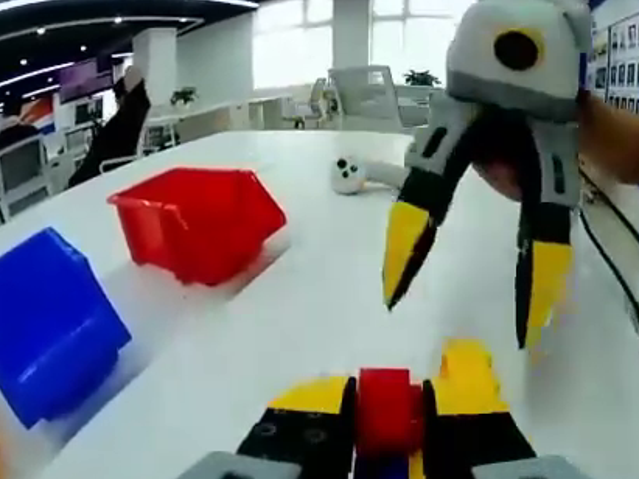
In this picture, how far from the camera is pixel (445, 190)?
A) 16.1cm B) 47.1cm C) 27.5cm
A) 16.1cm

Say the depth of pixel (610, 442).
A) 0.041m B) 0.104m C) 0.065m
B) 0.104m

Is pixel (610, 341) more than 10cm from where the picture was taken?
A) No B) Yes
B) Yes

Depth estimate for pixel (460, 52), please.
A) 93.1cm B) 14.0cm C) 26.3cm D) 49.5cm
B) 14.0cm

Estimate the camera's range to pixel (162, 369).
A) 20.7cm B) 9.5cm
A) 20.7cm

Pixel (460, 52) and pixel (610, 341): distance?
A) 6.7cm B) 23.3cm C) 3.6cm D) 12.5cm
B) 23.3cm

